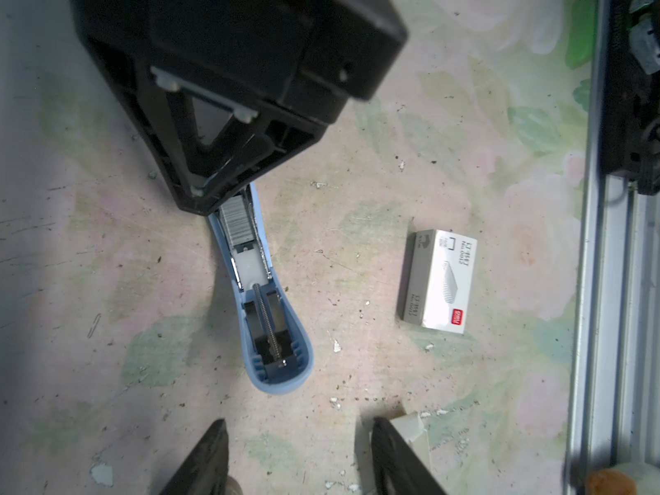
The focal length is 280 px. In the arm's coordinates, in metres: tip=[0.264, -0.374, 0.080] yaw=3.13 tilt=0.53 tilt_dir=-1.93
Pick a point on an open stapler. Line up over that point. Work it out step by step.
Open stapler: pixel (276, 335)
Going straight down, the gripper lands at: (273, 368)
Error right in the picture ≈ -0.002 m
Error up in the picture ≈ 0.023 m
Picture right, in the arm's axes = (cos(yaw), sin(yaw)) = (cos(3.13), sin(3.13)) = (-1.000, 0.012)
Picture up, in the arm's axes = (-sin(yaw), cos(yaw)) = (-0.012, -1.000)
Move = error right · picture right + error up · picture up = -0.002 · (-1.000, 0.012) + 0.023 · (-0.012, -1.000) = (0.002, -0.023) m
Target = tip + move = (0.264, -0.374) + (0.002, -0.023) = (0.266, -0.397) m
Length of the move = √(0.002² + (-0.023)²) = 0.023 m
Lined up to begin with (within 0.02 m)? 0.023 ≥ 0.02, so no
